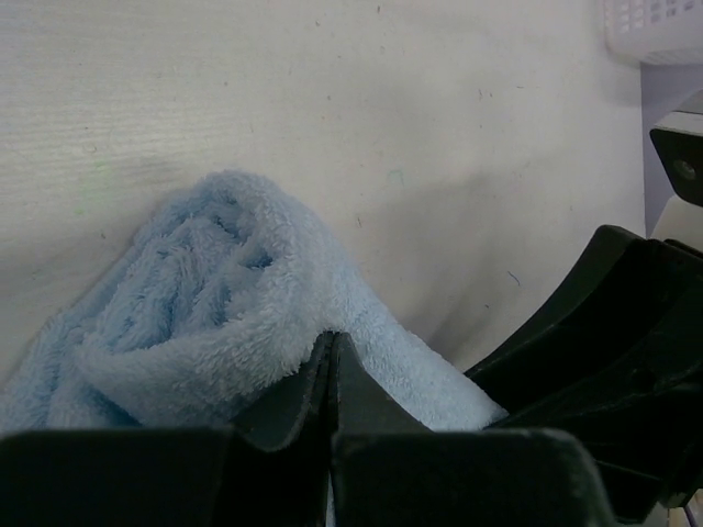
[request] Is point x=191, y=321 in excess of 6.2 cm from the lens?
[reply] Yes
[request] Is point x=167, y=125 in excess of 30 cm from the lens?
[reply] No
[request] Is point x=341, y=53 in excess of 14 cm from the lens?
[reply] Yes
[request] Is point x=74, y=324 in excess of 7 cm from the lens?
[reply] Yes
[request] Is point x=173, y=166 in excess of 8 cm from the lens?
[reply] Yes
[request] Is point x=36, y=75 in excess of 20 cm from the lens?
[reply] No
